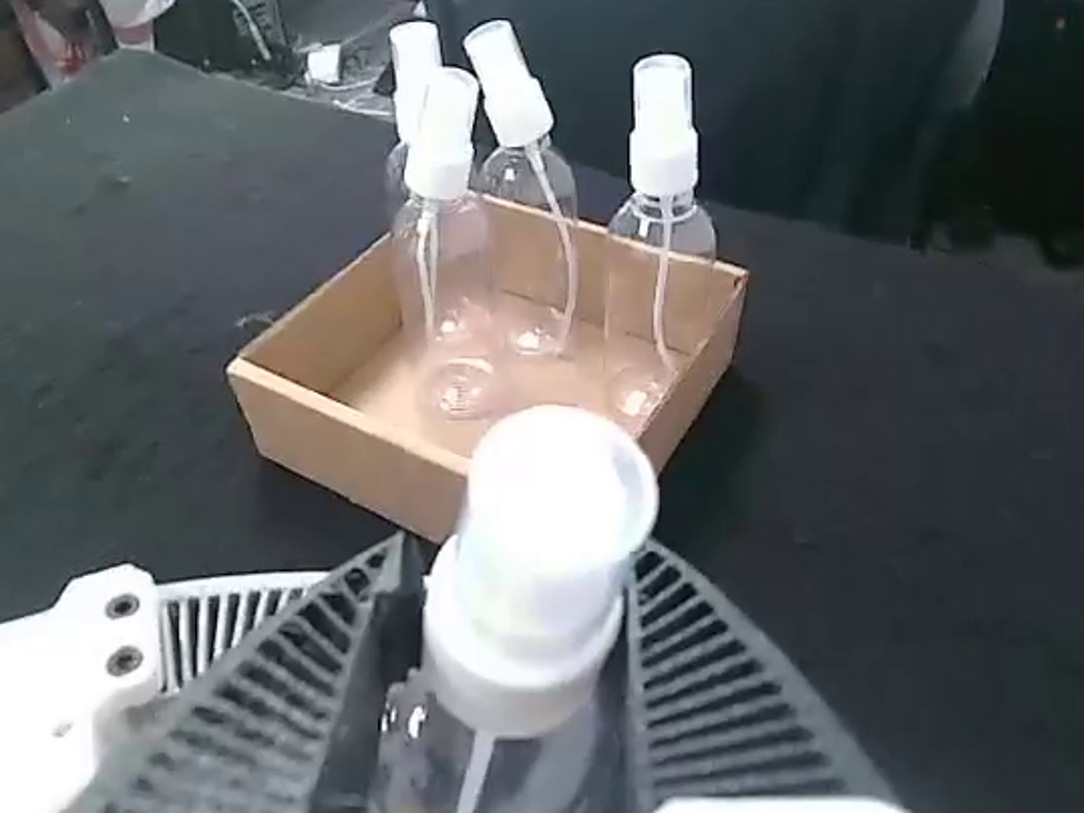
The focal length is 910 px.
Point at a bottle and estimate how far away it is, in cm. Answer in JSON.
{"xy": [658, 312], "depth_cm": 34.8}
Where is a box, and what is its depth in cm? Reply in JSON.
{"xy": [336, 333], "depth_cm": 36.8}
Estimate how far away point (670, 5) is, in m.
0.62
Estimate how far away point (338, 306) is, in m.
0.37
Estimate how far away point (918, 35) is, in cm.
62.3
